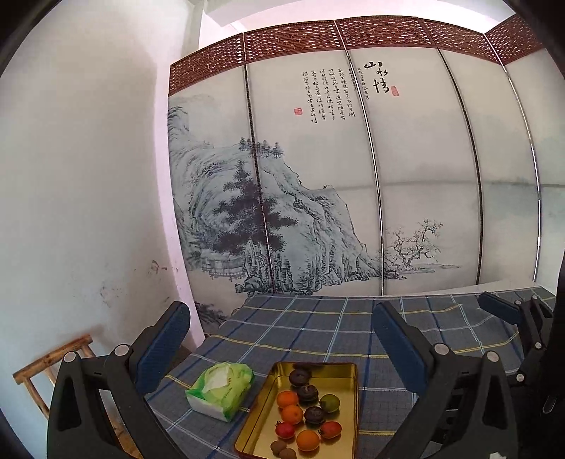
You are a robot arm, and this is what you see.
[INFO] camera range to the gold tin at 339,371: 37.6 cm.
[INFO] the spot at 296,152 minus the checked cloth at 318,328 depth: 25.1 cm.
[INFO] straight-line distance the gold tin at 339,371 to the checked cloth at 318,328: 22.3 cm.
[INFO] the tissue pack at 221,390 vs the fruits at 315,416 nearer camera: The fruits.
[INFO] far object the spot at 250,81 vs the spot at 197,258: The spot at 197,258.
